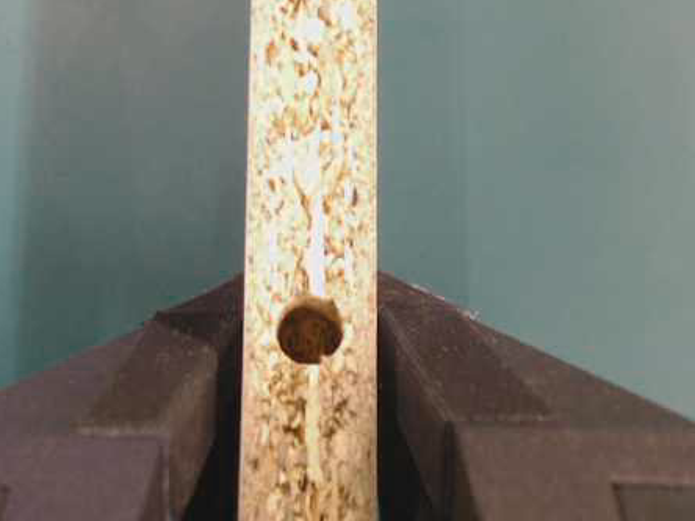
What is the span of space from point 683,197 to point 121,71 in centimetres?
9.0

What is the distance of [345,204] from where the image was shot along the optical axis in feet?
0.41

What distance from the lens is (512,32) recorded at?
0.16 metres

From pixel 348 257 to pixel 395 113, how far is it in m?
0.04

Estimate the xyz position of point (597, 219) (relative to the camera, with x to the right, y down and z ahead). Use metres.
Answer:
(0.038, -0.006, 0.157)

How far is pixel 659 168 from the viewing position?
158 mm

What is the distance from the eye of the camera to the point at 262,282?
4.81 inches

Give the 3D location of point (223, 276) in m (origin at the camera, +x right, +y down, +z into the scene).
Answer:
(-0.019, 0.002, 0.152)

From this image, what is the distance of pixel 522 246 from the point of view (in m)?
0.15

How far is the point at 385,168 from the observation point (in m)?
0.16

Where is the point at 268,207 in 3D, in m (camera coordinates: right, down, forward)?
(-0.010, -0.007, 0.124)

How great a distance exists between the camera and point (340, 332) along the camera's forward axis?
4.83 inches

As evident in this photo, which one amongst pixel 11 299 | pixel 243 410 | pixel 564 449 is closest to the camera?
pixel 564 449

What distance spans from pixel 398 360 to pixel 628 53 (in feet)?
0.24

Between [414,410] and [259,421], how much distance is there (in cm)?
2.3

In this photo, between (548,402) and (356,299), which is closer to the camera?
(548,402)

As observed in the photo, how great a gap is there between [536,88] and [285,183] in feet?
0.18

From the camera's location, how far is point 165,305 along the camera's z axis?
15.1cm

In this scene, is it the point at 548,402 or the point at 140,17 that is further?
the point at 140,17

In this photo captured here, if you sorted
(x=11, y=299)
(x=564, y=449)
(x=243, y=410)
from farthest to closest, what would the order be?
(x=11, y=299) > (x=243, y=410) > (x=564, y=449)

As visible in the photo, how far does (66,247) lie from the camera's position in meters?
0.15

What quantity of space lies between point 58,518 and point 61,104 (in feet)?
0.32

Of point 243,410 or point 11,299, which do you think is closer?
point 243,410
